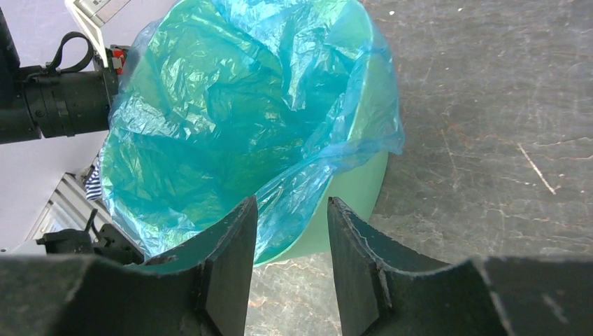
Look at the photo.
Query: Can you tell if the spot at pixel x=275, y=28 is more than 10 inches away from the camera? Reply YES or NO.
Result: NO.
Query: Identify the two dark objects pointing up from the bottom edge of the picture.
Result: They are the black fingers of a gripper.
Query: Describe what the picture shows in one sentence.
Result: A gripper's two dark fingers point toward a light green bin lined with a translucent blue-green plastic bag, standing on a worn grey floor.
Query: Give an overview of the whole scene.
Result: A pale green bin with a translucent blue-green plastic liner folded over its rim stands on a scuffed, dark grey floor. Two black gripper fingers reach in from the bottom of the picture. On the left, black mechanical parts with cables stand in front of a pale surface.
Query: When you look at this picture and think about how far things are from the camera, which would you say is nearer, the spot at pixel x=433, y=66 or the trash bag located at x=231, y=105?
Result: The trash bag located at x=231, y=105, it seems.
